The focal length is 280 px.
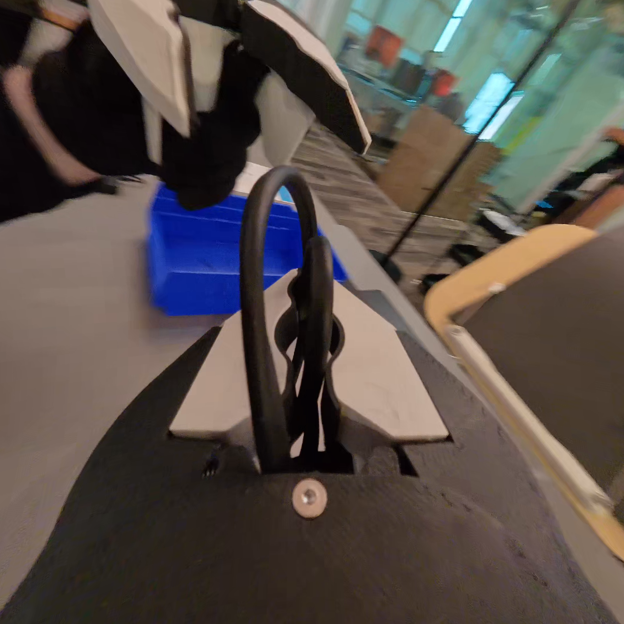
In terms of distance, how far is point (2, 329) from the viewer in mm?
320

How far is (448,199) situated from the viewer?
359.2cm

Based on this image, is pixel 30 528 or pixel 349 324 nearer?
pixel 349 324

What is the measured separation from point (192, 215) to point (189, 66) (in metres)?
0.482

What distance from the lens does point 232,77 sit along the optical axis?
150mm

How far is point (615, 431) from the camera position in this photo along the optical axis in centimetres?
28.9

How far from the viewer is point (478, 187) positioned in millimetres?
3645

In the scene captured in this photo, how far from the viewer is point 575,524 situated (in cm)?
46.7

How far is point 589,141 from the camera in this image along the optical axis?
9.458ft

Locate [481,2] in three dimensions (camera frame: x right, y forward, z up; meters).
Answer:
(2.539, 4.154, 4.643)

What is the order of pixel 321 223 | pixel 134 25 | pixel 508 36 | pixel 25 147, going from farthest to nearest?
pixel 508 36 > pixel 321 223 > pixel 25 147 > pixel 134 25

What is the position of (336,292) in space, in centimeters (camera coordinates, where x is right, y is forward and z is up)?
(1.0, 11.3, 0.8)

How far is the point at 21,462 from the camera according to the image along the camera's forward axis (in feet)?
0.843

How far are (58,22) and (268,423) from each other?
1.840 meters

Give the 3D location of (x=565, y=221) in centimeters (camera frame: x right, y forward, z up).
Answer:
(135.1, 152.5, 48.8)

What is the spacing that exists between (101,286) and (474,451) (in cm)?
48.7

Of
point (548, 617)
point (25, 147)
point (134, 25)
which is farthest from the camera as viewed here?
point (25, 147)

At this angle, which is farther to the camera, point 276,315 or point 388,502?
point 276,315

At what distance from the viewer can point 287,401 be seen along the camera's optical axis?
7.3 centimetres

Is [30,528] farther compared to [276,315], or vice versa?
[30,528]

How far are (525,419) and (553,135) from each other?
15.469 feet

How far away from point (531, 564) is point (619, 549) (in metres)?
0.367

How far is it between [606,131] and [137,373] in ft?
5.875
